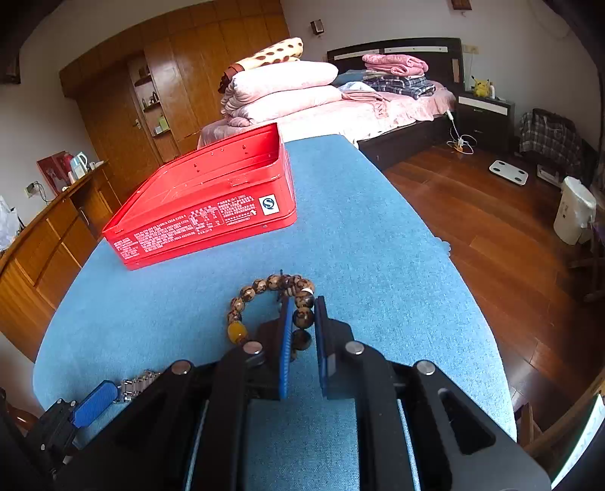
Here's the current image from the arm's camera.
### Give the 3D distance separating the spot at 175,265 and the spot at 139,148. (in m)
3.90 m

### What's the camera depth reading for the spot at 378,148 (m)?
1.23 m

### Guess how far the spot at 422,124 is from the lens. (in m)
1.34 m

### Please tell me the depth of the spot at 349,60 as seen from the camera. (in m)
2.22 m

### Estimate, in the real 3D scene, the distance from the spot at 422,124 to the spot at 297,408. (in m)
1.79 m

